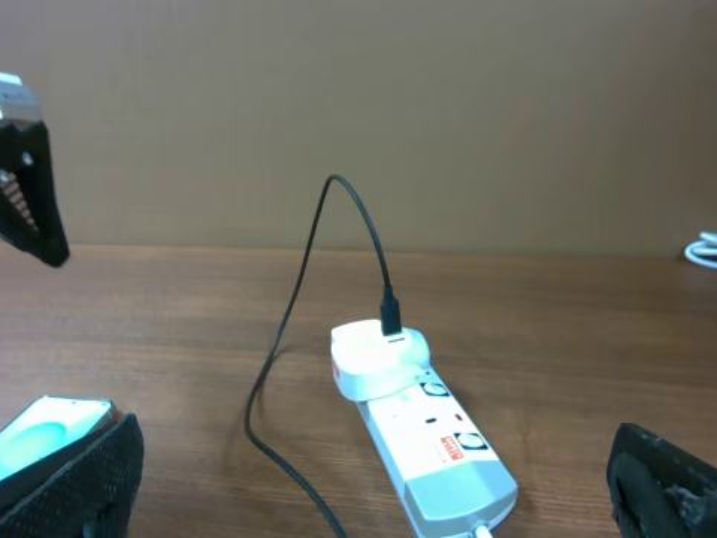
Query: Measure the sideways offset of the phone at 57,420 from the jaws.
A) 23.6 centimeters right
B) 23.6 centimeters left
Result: B) 23.6 centimeters left
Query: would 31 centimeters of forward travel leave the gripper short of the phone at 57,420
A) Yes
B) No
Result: B) No
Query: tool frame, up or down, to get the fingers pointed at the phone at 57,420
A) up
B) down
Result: B) down
